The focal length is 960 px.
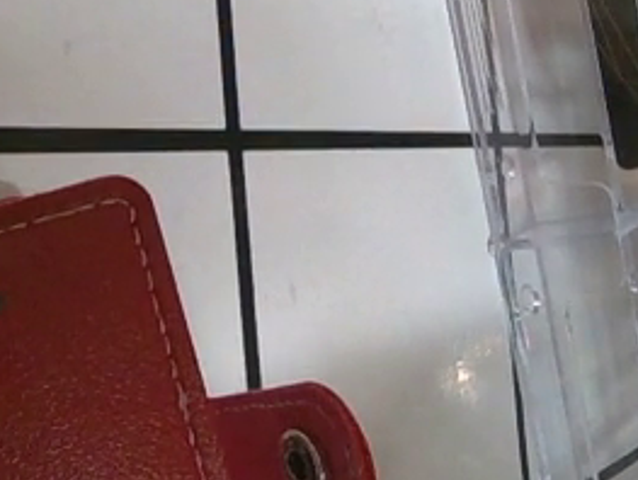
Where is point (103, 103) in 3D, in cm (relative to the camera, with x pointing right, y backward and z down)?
(-3.5, -15.4, -2.2)

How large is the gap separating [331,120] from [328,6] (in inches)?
0.97

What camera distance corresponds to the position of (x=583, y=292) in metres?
0.294

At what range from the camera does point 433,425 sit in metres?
0.227

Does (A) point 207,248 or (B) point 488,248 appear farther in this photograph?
(B) point 488,248

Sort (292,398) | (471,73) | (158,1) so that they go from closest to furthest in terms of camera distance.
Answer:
(292,398) < (158,1) < (471,73)

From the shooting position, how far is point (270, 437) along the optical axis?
0.136 metres

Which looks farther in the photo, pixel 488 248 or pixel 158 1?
pixel 488 248

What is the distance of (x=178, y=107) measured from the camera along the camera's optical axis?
16.8 centimetres

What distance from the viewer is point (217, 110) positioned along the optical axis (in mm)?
175

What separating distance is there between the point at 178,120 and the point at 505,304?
0.397ft

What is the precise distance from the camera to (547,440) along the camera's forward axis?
0.269 metres

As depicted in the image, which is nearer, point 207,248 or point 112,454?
point 112,454

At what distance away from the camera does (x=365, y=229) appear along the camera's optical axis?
0.209 m

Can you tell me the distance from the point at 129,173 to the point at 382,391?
8.2cm

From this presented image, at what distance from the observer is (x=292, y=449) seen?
0.134 meters

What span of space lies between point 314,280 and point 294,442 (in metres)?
0.064

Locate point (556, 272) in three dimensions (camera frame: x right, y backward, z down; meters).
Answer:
(0.067, -0.281, 0.009)

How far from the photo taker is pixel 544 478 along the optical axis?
0.268m

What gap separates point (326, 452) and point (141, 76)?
0.232 feet

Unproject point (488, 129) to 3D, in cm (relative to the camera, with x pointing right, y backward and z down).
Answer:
(4.4, -25.2, -2.9)

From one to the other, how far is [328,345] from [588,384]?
124 millimetres

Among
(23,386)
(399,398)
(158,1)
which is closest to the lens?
(23,386)
